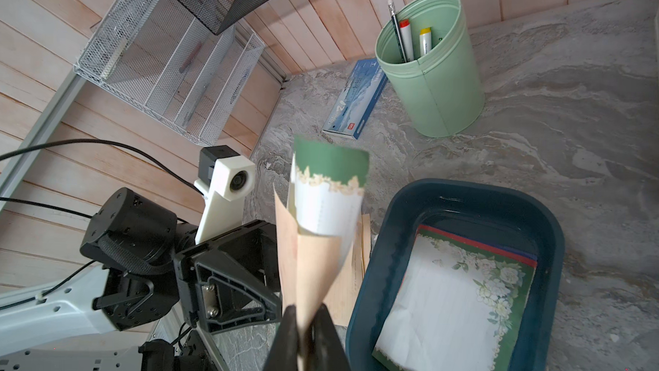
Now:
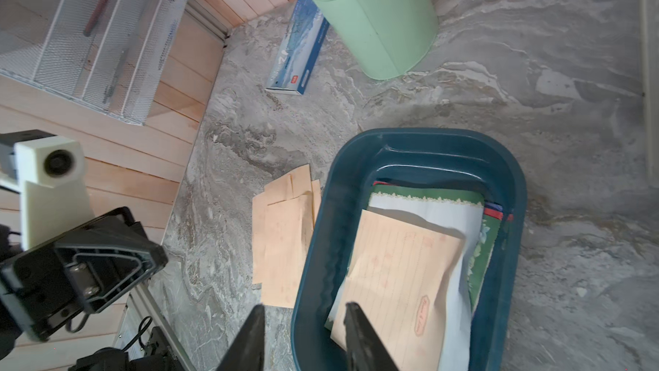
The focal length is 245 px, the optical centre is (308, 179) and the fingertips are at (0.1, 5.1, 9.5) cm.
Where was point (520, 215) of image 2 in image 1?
[558, 266]
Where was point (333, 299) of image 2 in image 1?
[381, 319]
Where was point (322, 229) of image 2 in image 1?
[375, 259]
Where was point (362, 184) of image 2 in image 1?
[412, 223]
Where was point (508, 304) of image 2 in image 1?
[547, 342]
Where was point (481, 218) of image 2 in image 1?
[517, 265]
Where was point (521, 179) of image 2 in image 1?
[560, 236]
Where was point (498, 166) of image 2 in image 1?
[539, 222]
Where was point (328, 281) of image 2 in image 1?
[379, 304]
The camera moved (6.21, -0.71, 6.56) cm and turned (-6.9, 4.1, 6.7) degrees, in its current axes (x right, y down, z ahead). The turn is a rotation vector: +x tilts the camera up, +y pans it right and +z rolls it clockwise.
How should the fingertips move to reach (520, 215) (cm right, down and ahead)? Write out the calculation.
Match in image 1: (558, 266)
Lens distortion: small, but non-square pixels can throw off triangulation
Depth by eye: about 16.3 cm
Right of the camera: about 14.2 cm
Down from the camera: about 2.2 cm
Offset = (right, down, depth) - fingertips = (14.2, 2.2, 16.3) - (0.1, 5.1, 9.5) = (14.1, -2.9, 6.8) cm
Between the fingers? no
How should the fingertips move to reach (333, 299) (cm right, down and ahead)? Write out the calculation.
Match in image 1: (381, 319)
Lens distortion: small
With the camera's turn undone = (381, 319) rotated by (6.9, -4.1, -6.7) degrees = (372, 272)
Shift in x = 372 - 333 = 39 px
Pixels from centre = 372 - 308 = 64 px
Depth = (focal length * move right - pixels from centre * move ahead) / shift = (245 * 6.21 - 64 * 6.56) / 39 = (1521.45 - 419.84) / 39 = 1101.61 / 39 = 28.2 cm
Right of the camera: about 2.9 cm
Down from the camera: about 12.9 cm
Offset = (right, down, depth) - fingertips = (2.9, 12.9, 28.2) - (0.1, 5.1, 9.5) = (2.8, 7.8, 18.7) cm
Between the fingers? no
